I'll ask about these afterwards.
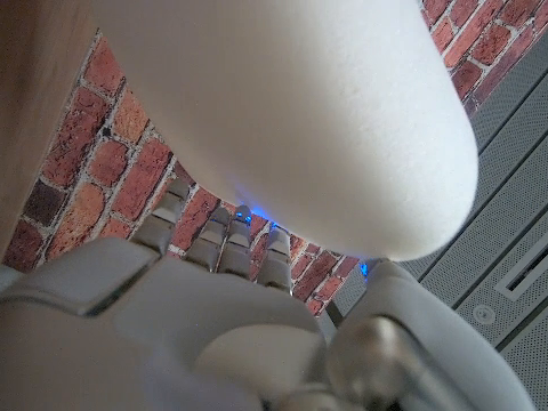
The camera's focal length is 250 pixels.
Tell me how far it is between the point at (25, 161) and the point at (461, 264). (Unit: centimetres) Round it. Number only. 158
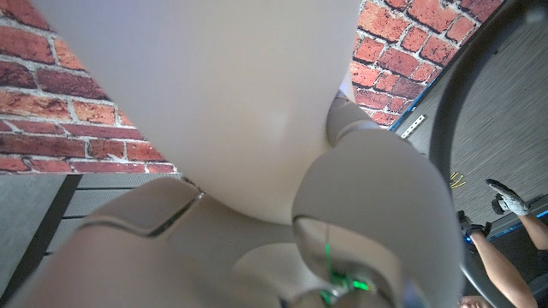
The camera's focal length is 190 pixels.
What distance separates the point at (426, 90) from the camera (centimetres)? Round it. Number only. 162
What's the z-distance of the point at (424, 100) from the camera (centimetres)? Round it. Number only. 164
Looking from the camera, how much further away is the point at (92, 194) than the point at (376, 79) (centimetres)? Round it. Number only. 60
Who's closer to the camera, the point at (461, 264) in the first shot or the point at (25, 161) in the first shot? point at (25, 161) in the first shot
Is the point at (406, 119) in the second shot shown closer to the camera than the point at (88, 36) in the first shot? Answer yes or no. No
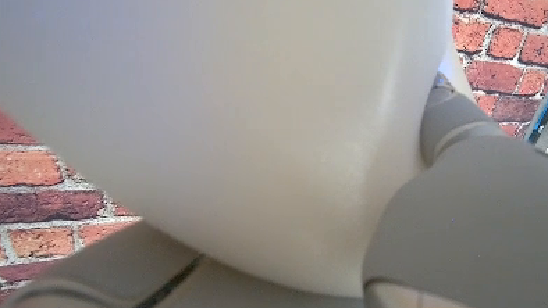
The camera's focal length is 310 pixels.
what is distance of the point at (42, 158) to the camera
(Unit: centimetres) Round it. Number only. 56
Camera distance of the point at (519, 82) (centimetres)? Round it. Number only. 66
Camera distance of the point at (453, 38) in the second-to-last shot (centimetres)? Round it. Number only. 64
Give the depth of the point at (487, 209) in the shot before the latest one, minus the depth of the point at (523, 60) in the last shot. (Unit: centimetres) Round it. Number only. 71
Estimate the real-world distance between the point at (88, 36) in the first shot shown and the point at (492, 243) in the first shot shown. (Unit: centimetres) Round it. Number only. 155
